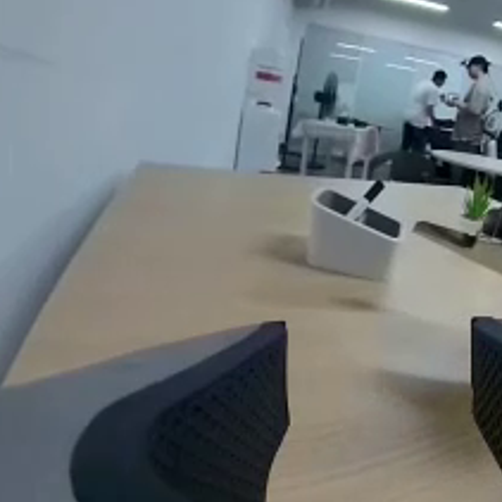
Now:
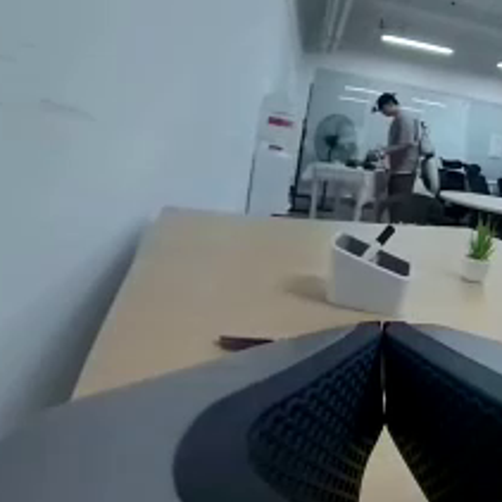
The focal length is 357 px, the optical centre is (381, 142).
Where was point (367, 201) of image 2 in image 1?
[358, 158]
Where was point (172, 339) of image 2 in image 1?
[129, 308]
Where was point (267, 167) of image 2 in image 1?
[256, 123]
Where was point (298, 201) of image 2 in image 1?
[288, 158]
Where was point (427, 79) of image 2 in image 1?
[420, 37]
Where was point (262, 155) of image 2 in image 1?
[251, 111]
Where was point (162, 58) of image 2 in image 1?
[135, 3]
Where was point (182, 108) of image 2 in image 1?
[159, 58]
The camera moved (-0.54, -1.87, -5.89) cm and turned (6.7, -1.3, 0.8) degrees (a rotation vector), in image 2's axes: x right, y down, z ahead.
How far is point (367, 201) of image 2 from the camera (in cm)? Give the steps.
In image 1: (358, 158)
Lens distortion: small
Corrected for the turn = (358, 158) rotated by (-6.7, 1.3, -0.8) degrees = (366, 200)
Disparity in x = 366 - 367 = -1 px, too small to triangulate
Depth ~ 383.9 cm
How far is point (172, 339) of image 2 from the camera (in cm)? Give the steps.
In image 1: (129, 308)
Lens distortion: too large to triangulate
Depth ~ 32.4 cm
